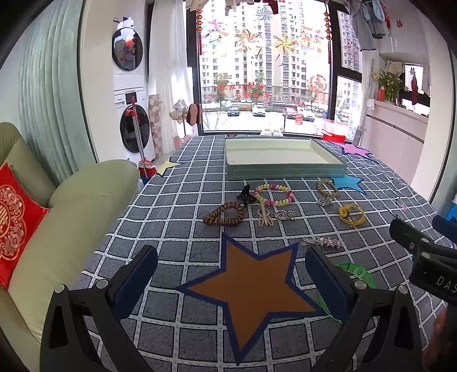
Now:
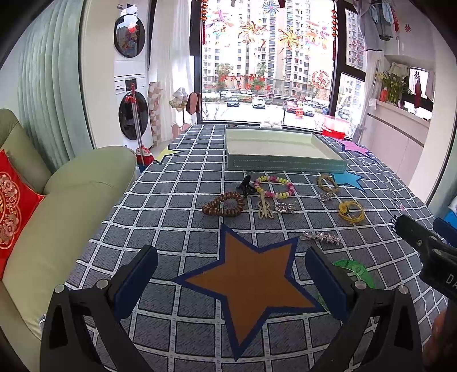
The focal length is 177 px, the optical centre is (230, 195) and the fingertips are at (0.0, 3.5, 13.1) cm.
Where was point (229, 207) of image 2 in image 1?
[230, 216]
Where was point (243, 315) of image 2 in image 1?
[244, 321]
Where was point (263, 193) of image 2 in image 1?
[263, 201]
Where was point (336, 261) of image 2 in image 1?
[337, 265]
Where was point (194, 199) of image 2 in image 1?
[195, 210]
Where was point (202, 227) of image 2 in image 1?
[203, 236]
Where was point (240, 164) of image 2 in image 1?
[240, 174]
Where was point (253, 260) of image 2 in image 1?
[254, 267]
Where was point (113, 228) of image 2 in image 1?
[117, 240]
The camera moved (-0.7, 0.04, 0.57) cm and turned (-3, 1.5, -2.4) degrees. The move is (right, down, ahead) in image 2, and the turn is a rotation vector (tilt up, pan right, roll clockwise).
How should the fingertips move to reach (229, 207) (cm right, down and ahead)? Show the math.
In image 1: (230, 216)
Lens distortion: small
Corrected for the turn = (230, 216) rotated by (3, -1.5, 2.4) degrees = (225, 207)
Parallax in x = 225 − 229 = -4 px, too small to triangulate
Depth by eye ≈ 26.5 cm
Right of the camera = (x − centre x) × depth / focal length = (229 − 230) × 26.5 / 177 = -0.1 cm
Down from the camera = (y − centre y) × depth / focal length = (207 − 195) × 26.5 / 177 = 1.8 cm
From the fingertips = (right, down, depth) − fingertips = (-0.1, 1.8, 26.5) − (0.0, 3.5, 13.1) = (-0.1, -1.7, 13.4) cm
Between the fingers? no
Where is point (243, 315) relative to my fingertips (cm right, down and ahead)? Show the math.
In image 1: (244, 321)
Lens distortion: too large to triangulate
Depth by eye ≈ 13.9 cm
Right of the camera ≈ 1.3 cm
Down from the camera ≈ 11.3 cm
From the fingertips = (right, down, depth) − fingertips = (1.3, 11.3, 13.9) − (0.0, 3.5, 13.1) = (1.3, 7.8, 0.8) cm
Between the fingers? no
